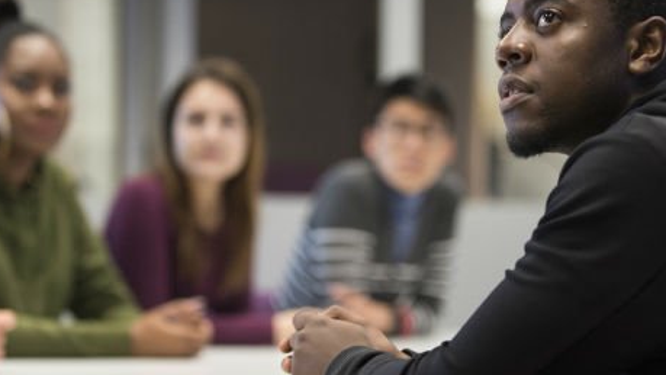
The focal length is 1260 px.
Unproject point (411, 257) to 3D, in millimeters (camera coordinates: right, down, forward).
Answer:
(225, 202, 3626)

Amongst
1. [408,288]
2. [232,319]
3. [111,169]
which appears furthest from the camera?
[111,169]

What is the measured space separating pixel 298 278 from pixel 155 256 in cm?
67

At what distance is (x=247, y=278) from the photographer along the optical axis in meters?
3.11

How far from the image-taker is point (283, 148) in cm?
493

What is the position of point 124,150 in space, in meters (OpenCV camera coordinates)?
(-0.78, -0.14, 4.73)

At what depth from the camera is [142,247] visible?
3.02 m

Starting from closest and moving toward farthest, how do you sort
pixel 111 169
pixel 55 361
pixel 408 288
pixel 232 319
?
pixel 55 361, pixel 232 319, pixel 408 288, pixel 111 169

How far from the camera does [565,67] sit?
4.05ft

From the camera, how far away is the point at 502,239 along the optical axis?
5.21 metres

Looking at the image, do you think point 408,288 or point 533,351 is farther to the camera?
point 408,288

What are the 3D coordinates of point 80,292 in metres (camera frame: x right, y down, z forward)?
(-0.55, 0.23, 2.75)

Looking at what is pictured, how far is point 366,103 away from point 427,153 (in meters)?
1.41

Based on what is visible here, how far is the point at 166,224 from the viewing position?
303 cm

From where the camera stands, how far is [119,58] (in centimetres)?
475

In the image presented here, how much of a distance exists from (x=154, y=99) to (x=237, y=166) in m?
1.69

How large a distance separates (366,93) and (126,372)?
3081mm

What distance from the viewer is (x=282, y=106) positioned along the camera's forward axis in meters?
4.94

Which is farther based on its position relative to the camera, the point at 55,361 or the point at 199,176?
the point at 199,176

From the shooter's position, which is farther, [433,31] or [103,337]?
[433,31]

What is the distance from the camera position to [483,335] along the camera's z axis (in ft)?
3.58

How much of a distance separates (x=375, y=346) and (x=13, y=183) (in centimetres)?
141

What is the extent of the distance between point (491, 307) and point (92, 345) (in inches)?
55.2
